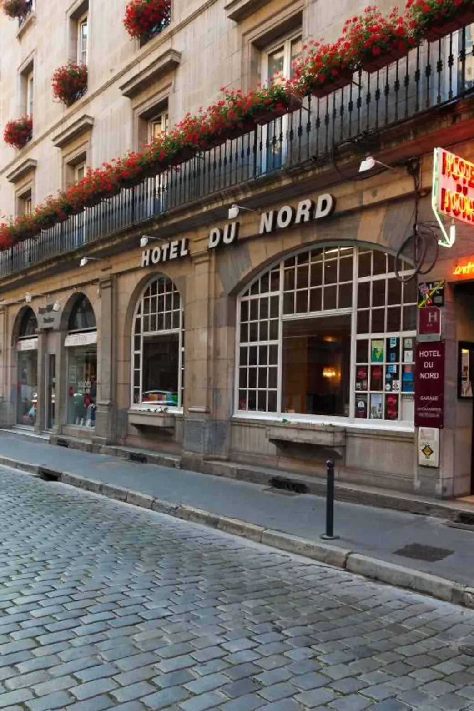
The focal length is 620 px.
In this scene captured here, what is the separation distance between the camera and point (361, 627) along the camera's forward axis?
15.3 feet

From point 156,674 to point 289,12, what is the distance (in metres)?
11.4

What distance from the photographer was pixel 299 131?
1106 centimetres

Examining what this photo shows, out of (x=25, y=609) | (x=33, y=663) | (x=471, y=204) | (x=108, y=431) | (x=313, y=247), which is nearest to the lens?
(x=33, y=663)

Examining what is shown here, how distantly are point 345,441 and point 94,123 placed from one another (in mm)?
12906

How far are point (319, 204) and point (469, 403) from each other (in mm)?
4134

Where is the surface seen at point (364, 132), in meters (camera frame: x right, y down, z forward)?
(1.96, -3.37, 9.44)

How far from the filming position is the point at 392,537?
23.5 ft

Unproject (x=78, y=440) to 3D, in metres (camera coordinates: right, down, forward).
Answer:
(-4.30, 2.40, 18.01)

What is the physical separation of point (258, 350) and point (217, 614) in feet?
25.0

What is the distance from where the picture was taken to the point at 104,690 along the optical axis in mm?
3718

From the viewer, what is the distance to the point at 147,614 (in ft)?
16.3

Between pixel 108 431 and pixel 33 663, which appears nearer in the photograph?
pixel 33 663

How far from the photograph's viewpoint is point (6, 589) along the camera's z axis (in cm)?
568

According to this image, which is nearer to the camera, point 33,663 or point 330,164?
point 33,663

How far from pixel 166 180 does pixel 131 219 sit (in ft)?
5.52

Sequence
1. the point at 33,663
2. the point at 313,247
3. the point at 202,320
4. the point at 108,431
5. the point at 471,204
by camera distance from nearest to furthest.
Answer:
the point at 33,663, the point at 471,204, the point at 313,247, the point at 202,320, the point at 108,431

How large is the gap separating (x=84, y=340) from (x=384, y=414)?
37.0 ft

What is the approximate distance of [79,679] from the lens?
387cm

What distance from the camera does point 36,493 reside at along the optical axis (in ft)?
36.4

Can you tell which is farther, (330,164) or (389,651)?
(330,164)

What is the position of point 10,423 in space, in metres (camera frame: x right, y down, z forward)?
(-7.89, 2.49, 23.34)

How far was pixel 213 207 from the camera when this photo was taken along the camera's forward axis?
1273cm
